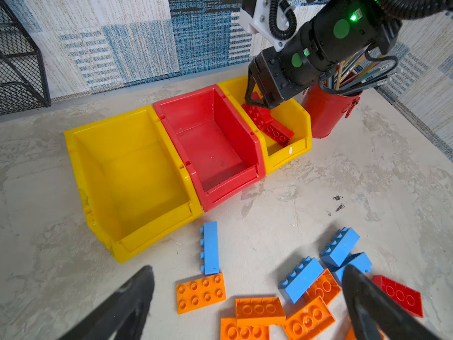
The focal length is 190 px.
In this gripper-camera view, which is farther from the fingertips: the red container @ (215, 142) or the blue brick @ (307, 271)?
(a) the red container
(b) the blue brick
(a) the red container
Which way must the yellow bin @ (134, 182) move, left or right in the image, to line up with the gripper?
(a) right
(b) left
(a) right
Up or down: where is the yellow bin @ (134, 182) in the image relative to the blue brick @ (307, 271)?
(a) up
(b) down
(a) up
